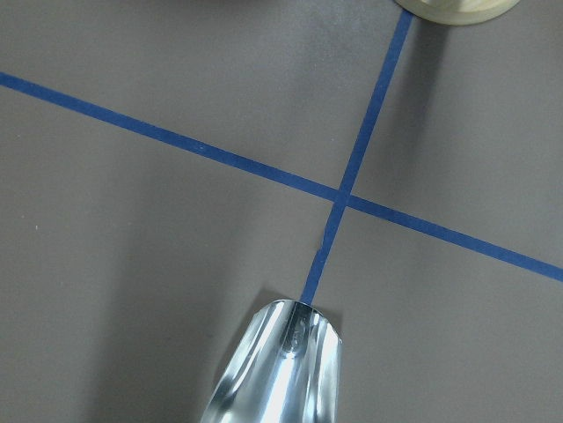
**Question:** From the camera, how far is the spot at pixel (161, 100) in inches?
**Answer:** 12.6 inches.

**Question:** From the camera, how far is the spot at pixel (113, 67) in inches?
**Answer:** 12.5 inches.

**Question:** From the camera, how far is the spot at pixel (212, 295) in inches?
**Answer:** 12.7 inches.

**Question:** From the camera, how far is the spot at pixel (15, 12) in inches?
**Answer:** 12.5 inches.

